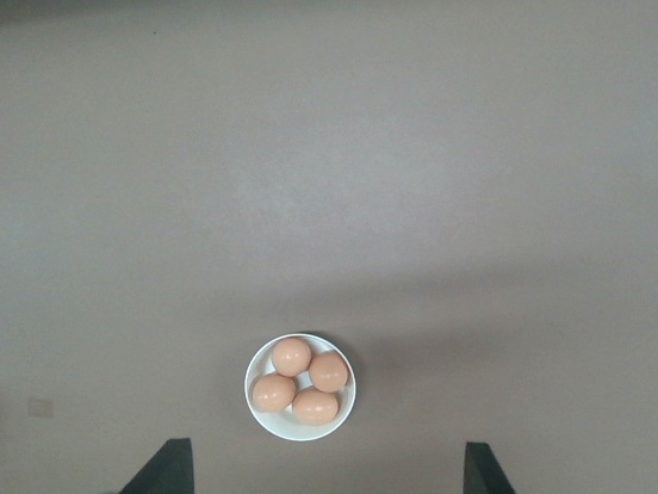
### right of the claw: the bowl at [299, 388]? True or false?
false

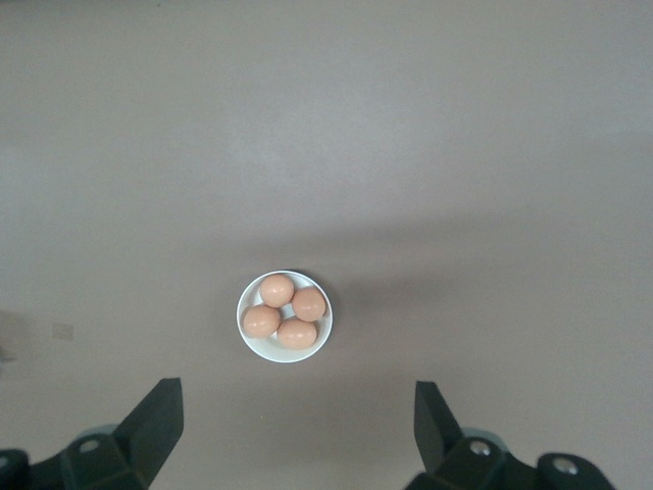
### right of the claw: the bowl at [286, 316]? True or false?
false

